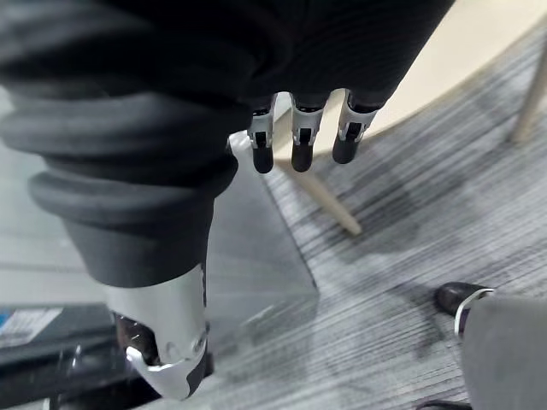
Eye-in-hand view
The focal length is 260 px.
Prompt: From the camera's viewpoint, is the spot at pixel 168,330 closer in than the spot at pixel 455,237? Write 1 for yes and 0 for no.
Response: 1

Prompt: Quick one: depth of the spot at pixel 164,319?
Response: 9 centimeters

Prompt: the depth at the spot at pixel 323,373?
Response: 60 centimeters

